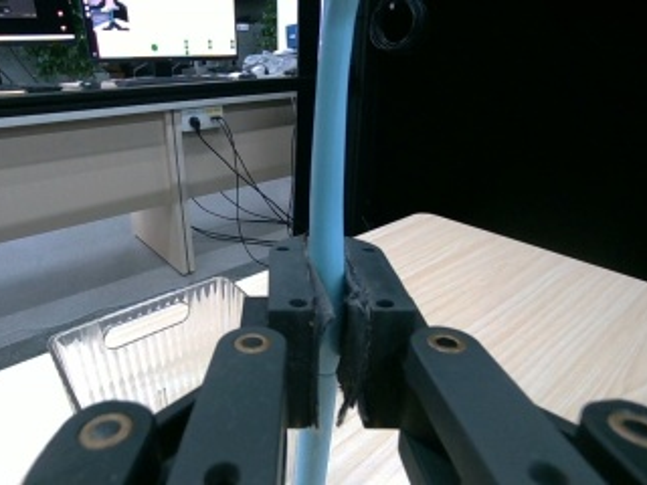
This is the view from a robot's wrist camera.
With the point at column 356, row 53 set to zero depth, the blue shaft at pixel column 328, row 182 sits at -128 centimetres.
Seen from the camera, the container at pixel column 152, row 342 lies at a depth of 26 centimetres.
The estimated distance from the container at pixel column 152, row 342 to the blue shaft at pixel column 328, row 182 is 22 centimetres.
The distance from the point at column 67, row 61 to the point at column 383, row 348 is 372 centimetres.
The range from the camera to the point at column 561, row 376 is 38 centimetres.
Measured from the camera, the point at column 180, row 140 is 155 centimetres away.
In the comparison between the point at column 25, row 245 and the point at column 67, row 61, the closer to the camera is the point at column 25, row 245.
